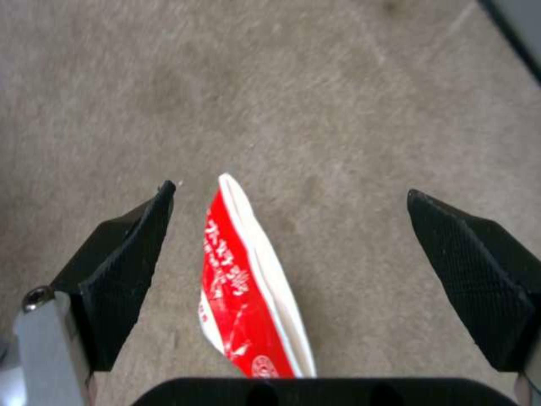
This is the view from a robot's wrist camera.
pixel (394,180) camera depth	362 mm
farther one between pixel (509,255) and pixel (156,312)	pixel (156,312)
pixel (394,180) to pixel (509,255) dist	299 mm
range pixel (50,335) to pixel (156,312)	236 mm
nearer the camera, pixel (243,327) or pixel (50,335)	pixel (50,335)
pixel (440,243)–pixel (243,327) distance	192 mm
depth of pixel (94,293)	73 mm
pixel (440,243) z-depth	101 mm
